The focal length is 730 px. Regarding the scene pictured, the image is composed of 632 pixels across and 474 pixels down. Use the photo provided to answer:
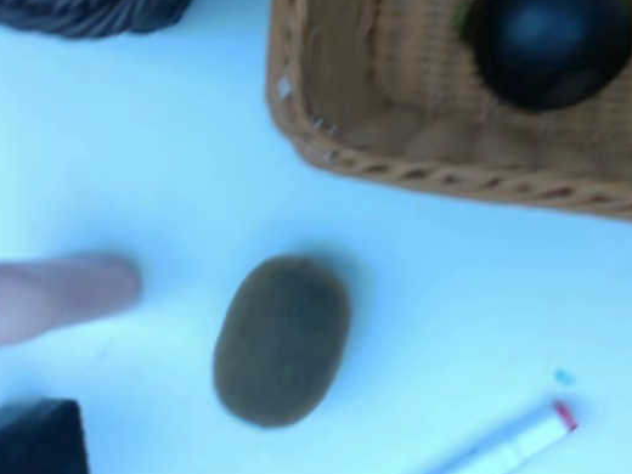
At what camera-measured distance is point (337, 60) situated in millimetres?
296

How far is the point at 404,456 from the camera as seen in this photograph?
34.6cm

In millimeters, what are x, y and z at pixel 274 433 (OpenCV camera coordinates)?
(-20, 94, 352)

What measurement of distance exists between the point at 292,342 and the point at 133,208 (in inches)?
4.32

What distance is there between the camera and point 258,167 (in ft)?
1.139

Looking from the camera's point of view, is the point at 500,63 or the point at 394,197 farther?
the point at 394,197

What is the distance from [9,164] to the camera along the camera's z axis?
1.170 ft

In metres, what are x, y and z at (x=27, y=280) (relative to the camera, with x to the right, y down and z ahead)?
(-0.101, 0.015, 0.262)

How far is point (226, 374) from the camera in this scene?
0.998 ft

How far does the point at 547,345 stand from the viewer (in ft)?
1.119

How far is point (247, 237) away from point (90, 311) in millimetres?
79

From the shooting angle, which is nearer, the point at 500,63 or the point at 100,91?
the point at 500,63

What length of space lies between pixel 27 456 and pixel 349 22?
242mm

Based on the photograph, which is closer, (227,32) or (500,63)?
(500,63)

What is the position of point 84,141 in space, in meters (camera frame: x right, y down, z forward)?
(-0.109, -0.045, 0.353)

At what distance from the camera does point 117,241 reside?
354mm

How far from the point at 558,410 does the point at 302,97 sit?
0.193m

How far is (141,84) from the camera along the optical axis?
13.76 inches

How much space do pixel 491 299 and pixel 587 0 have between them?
0.466ft

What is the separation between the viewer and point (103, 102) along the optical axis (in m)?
0.351

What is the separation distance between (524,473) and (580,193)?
16.2cm
